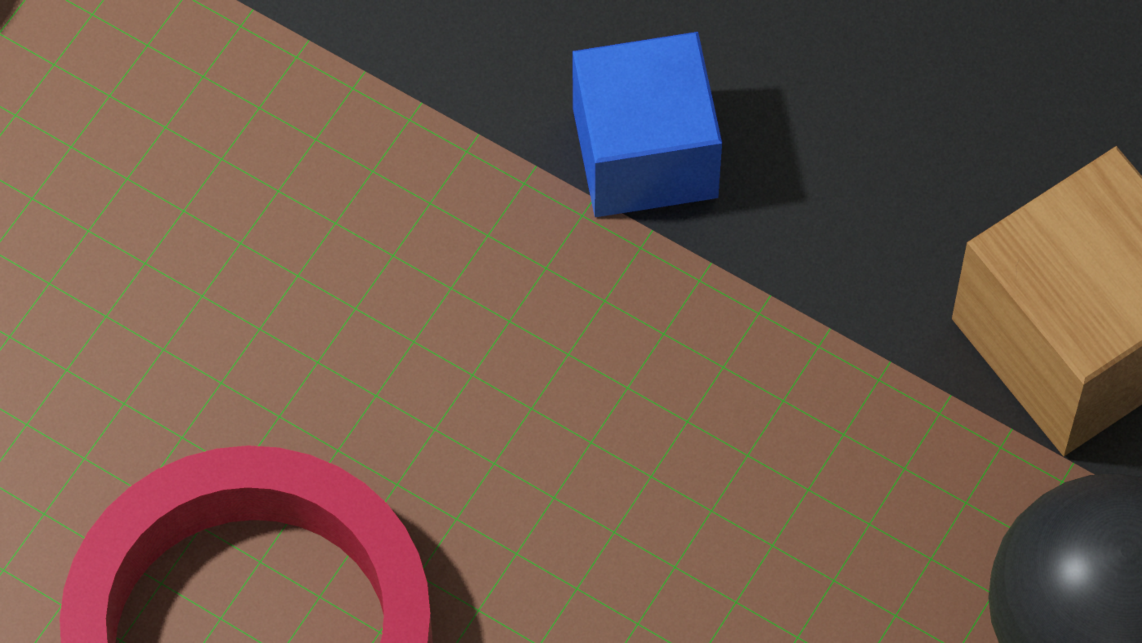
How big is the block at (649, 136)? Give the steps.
Real size ~ 5.0 cm
Edges: (634, 42), (660, 206)
Apparent size = sqrt((660 - 634)**2 + (206 - 42)**2) = 166 px
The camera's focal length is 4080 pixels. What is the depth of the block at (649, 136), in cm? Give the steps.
Depth = focal length * real size / apparent size = 4080 * 5.0 / 166 = 122.9 cm
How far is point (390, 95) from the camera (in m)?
1.21
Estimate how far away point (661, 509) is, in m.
1.15
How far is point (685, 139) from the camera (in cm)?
116.1
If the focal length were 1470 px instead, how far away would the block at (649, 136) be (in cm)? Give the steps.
Depth = focal length * real size / apparent size = 1470 * 5.0 / 166 = 44.3 cm
